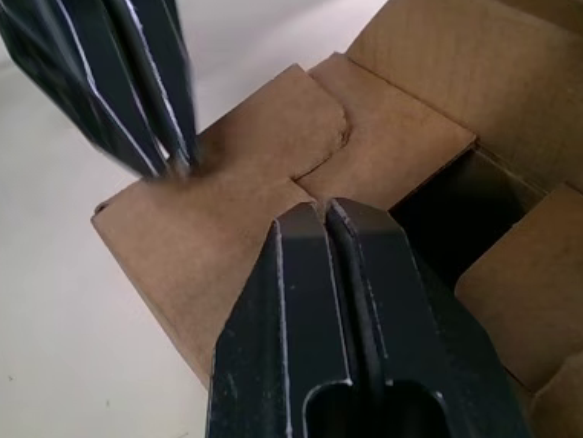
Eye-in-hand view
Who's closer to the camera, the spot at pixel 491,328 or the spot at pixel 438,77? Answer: spot at pixel 491,328
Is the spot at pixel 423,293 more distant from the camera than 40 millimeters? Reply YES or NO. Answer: YES
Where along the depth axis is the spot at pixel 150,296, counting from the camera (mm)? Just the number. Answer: 108
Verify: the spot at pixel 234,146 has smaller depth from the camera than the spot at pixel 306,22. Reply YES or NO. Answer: YES
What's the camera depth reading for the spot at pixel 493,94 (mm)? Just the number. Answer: 107
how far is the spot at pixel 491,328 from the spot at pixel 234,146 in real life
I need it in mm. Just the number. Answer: 62
